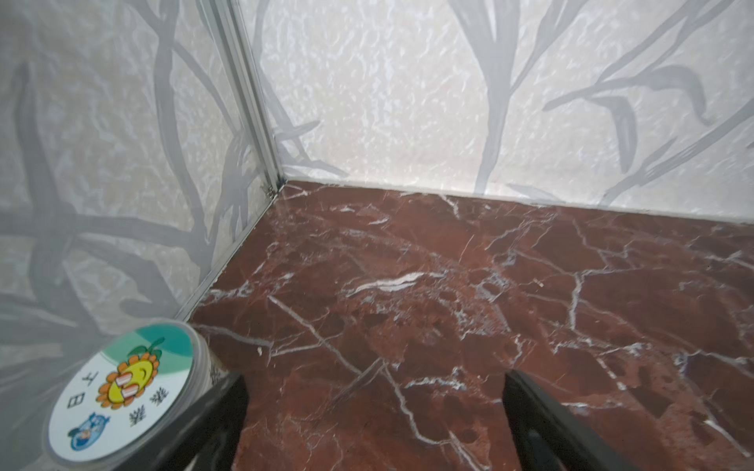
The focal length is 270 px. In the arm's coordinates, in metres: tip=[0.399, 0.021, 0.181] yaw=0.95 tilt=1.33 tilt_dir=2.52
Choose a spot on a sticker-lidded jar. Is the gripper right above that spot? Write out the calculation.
Sticker-lidded jar: at (122, 391)
Spot straight below the gripper: below the image
Offset right in the image: about -0.157 m
Offset up in the image: about 0.029 m
Image right, in the arm's axes = (cos(yaw), sin(yaw)) = (cos(0.95), sin(0.95)) = (0.582, 0.813)
Image up, in the arm's axes = (-sin(yaw), cos(yaw)) = (-0.813, 0.582)
Move = offset right * image right + offset up * image up = -0.157 * (0.582, 0.813) + 0.029 * (-0.813, 0.582) = (-0.115, -0.111) m
Target = tip + move = (0.399, 0.021) + (-0.115, -0.111) = (0.284, -0.090) m
Distance to move = sqrt((-0.115)^2 + (-0.111)^2) = 0.160 m
Lined up (within 0.02 m)? 0.160 >= 0.02, so no
